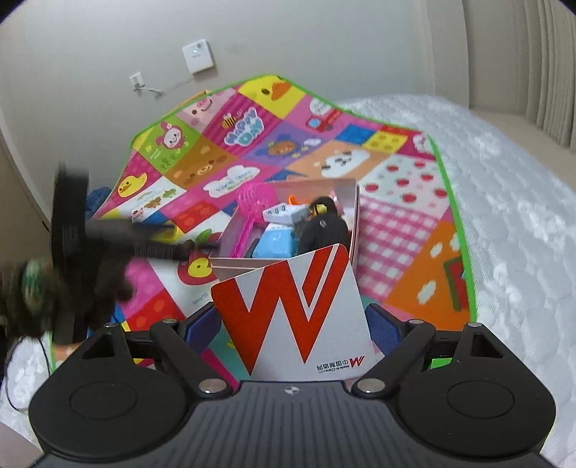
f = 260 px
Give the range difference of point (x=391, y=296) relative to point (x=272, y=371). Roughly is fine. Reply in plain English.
The gap is 20 cm.

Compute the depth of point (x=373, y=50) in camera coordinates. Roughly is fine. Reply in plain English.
Somewhere near 102 cm.

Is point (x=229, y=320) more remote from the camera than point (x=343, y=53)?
No

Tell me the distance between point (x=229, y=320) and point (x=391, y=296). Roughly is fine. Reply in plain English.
Straight line: 25 cm.

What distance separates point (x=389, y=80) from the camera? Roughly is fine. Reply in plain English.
Around 111 cm.

